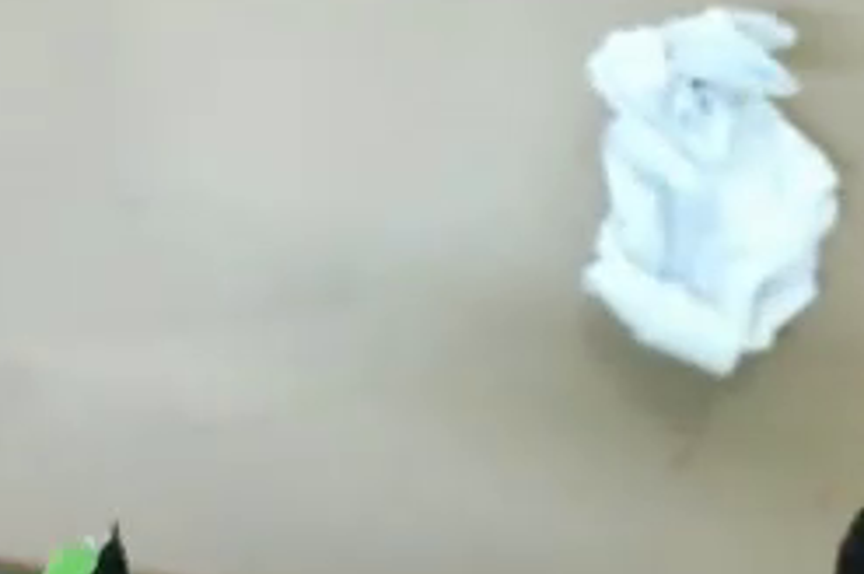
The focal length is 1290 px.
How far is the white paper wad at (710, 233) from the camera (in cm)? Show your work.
Actual size ≈ 7.6 cm
Edge pixels: (706, 372), (717, 8)
Size in pixels = √((717 − 706)² + (372 − 8)²) = 364 px
Distance = focal length × actual size ÷ size in pixels = 1290 × 7.6 ÷ 364 = 26.9 cm
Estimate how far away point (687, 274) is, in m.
0.264
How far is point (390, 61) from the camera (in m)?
0.286
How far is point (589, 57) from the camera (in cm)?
27.5
